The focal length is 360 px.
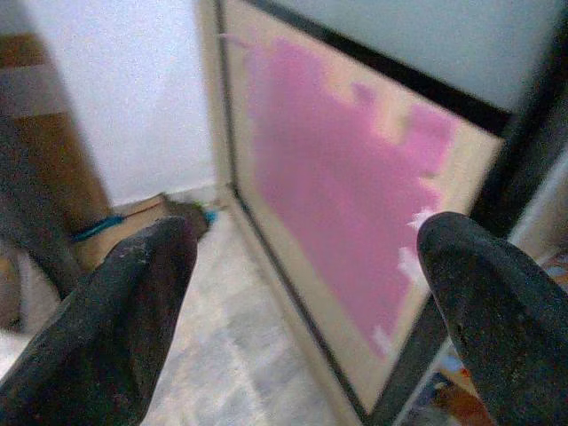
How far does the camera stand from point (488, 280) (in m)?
0.07

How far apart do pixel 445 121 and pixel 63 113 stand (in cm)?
94.0

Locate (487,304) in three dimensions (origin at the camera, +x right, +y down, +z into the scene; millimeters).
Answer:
(39, 18, 70)

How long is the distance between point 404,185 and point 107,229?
0.98 meters

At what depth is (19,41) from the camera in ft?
2.68

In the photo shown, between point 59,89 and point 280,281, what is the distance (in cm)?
74.9

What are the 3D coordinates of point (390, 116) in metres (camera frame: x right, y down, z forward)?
(0.118, -0.110, 0.407)

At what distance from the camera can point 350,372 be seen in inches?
30.00

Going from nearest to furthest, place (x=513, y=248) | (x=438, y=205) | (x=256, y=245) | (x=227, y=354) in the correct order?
(x=513, y=248) < (x=438, y=205) < (x=227, y=354) < (x=256, y=245)

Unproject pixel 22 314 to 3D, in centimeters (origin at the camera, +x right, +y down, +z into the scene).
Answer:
(-41.4, 15.7, 56.5)

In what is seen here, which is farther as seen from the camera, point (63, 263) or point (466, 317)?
point (63, 263)

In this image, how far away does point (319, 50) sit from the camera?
51.1 centimetres

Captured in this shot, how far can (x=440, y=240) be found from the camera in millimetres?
90

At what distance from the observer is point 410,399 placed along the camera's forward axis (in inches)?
21.43

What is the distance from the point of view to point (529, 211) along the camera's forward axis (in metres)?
0.29

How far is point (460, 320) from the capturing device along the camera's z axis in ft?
0.27

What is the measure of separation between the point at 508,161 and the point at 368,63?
20.6 centimetres

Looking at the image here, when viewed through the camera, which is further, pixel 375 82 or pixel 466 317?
pixel 375 82

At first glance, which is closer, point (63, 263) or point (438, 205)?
point (438, 205)

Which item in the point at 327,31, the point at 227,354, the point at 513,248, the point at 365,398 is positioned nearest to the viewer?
the point at 513,248

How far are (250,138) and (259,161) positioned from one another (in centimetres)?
6.6

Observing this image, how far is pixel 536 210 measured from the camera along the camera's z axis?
29.0 centimetres
